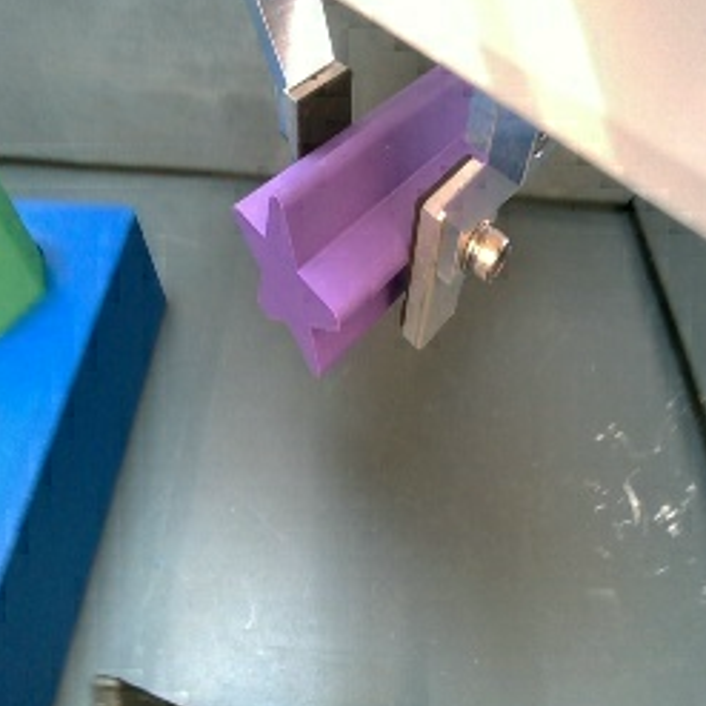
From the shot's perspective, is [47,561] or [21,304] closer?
[47,561]

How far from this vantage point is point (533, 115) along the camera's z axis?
69 millimetres

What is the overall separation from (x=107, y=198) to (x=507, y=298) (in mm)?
252

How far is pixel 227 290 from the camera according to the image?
0.250 m

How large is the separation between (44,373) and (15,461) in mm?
27

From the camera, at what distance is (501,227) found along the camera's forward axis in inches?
10.98

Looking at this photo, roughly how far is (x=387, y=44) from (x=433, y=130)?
0.150 m

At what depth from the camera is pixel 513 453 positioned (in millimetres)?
211

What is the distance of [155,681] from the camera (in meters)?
0.164

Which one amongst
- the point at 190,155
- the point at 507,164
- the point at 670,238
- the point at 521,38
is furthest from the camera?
the point at 190,155

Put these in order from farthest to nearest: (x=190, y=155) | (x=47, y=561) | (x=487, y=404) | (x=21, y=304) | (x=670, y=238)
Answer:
1. (x=190, y=155)
2. (x=670, y=238)
3. (x=487, y=404)
4. (x=21, y=304)
5. (x=47, y=561)

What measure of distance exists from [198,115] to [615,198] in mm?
266

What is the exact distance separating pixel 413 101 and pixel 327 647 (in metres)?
0.151

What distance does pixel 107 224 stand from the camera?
0.657ft

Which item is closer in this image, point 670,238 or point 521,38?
point 521,38

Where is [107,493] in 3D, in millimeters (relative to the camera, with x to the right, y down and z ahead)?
(-107, 46, 190)

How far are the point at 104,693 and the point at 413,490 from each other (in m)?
0.132

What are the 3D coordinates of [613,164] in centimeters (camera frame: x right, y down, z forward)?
(3.8, -2.1, 6.5)

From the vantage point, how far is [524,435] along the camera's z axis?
21.5 cm

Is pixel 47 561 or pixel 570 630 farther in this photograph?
pixel 570 630

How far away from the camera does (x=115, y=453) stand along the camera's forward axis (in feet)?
0.645

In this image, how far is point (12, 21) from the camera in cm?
27.3

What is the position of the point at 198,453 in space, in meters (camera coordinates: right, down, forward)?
(-0.072, 0.035, 0.206)
